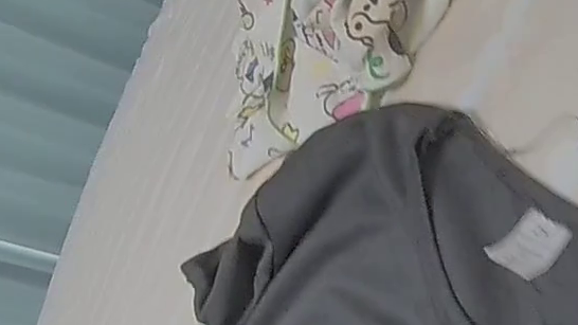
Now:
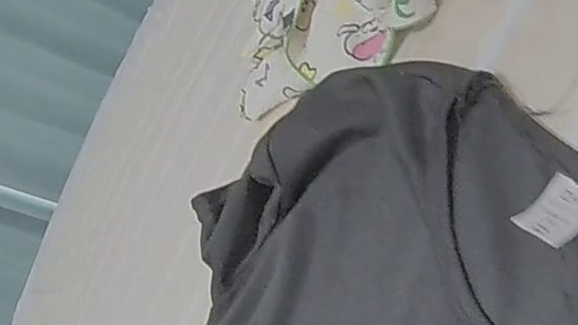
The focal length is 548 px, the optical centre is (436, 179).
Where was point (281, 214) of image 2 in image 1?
[273, 269]
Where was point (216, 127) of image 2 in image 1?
[207, 186]
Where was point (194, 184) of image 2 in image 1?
[187, 245]
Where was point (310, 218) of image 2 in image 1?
[301, 268]
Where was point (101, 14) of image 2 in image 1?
[87, 65]
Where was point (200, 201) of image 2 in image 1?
[191, 267]
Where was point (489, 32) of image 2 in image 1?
[462, 91]
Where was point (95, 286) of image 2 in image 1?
out of view
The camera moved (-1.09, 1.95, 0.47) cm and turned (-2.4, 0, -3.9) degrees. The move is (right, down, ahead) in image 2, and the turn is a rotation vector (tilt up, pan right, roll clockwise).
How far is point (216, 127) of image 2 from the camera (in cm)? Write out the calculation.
Match in image 1: (207, 186)
Lens distortion: too large to triangulate
Depth by eye ≈ 52.1 cm
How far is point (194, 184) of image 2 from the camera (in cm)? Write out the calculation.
Match in image 1: (187, 245)
Lens distortion: too large to triangulate
Depth by eye ≈ 51.1 cm
